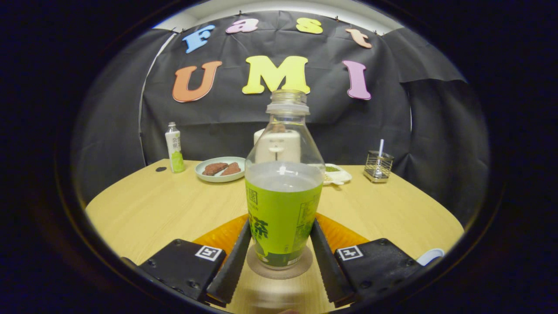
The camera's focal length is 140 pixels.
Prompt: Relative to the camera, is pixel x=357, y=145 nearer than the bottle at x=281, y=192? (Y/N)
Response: N

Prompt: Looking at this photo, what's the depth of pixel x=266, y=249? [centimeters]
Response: 11.0cm

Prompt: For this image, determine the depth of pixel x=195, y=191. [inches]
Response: 12.8in

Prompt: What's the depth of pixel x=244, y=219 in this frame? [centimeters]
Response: 13.1cm

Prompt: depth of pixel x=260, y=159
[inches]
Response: 3.9in

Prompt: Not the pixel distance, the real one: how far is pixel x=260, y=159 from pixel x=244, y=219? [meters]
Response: 0.082m

